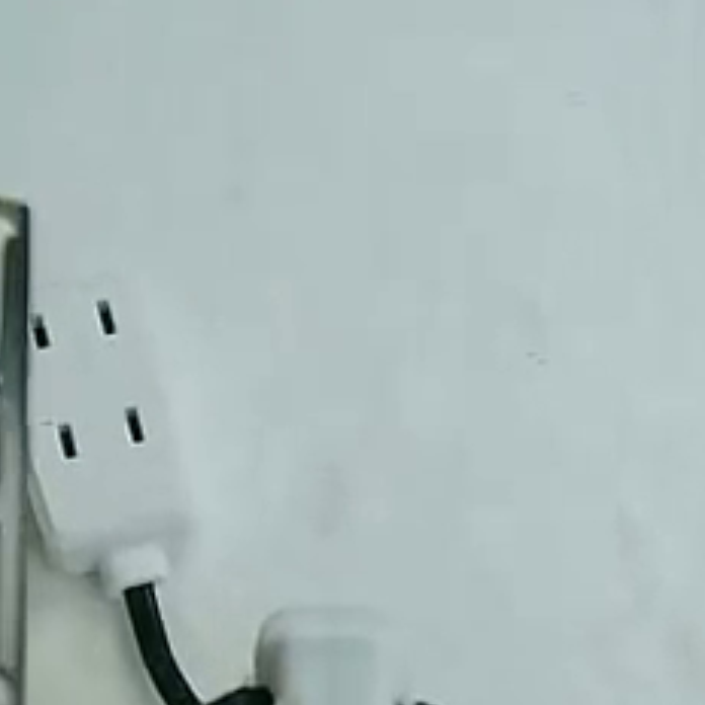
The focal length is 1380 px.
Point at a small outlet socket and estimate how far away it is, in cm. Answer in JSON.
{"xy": [101, 436], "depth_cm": 24.2}
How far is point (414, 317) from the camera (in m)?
0.28
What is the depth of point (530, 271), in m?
0.28
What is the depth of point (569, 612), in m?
0.25
